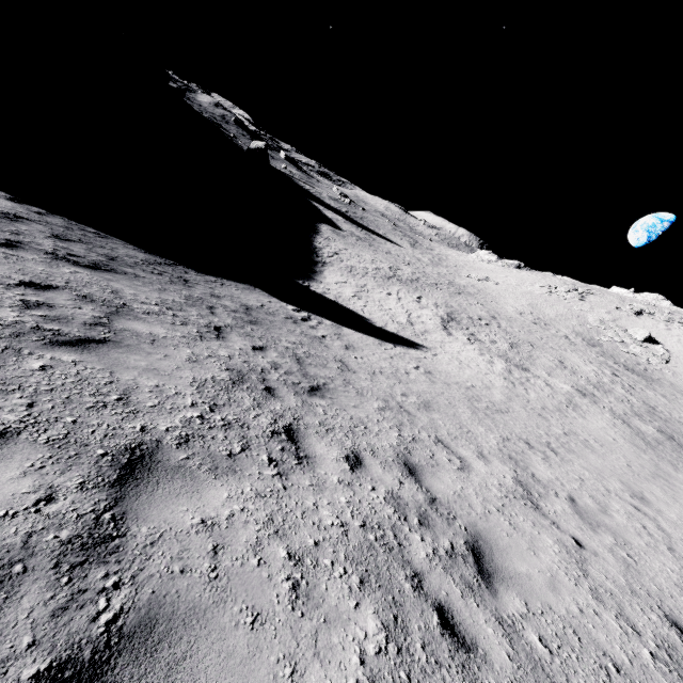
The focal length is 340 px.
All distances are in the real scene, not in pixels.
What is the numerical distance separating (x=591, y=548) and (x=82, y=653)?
7047mm

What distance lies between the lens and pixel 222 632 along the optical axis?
2127 millimetres

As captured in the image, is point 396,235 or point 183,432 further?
point 396,235

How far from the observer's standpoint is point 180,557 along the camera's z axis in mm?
2467

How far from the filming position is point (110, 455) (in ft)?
10.0

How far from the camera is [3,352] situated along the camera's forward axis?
12.0 feet

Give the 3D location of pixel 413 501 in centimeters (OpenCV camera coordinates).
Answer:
(101, 223, 477)

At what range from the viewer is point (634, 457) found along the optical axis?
12648mm

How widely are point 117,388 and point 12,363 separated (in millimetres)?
981

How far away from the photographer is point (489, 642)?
3.00m

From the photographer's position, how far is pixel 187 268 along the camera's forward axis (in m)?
13.3

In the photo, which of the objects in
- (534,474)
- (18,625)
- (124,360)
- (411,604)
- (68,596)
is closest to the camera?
(18,625)

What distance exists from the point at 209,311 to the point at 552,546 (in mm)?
8970

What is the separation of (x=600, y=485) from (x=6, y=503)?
1147 cm

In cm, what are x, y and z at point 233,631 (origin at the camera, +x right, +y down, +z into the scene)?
(-69, 183, 216)

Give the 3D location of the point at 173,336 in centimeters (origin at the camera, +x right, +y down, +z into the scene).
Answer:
(-315, -9, 639)

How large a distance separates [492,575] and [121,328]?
20.8ft

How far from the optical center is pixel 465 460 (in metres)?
7.25

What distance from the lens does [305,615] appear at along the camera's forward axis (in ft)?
8.13

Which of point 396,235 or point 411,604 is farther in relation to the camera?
point 396,235

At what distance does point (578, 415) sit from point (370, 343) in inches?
396

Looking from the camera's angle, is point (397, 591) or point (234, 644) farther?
point (397, 591)

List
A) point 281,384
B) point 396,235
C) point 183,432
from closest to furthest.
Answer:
point 183,432 → point 281,384 → point 396,235
